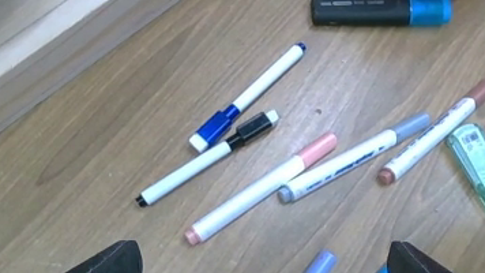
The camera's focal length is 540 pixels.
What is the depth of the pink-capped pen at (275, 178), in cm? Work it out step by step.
Actual span ≈ 12.3 cm
Edges: (188, 239), (336, 137)
Apparent span = √((336 − 188)² + (239 − 137)²) = 180 px
Distance from the camera = focal length × actual span / apparent span = 540 × 12.3 / 180 = 36.9 cm
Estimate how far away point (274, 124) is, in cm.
37.5
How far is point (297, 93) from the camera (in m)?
0.39
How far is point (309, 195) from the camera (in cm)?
37.2
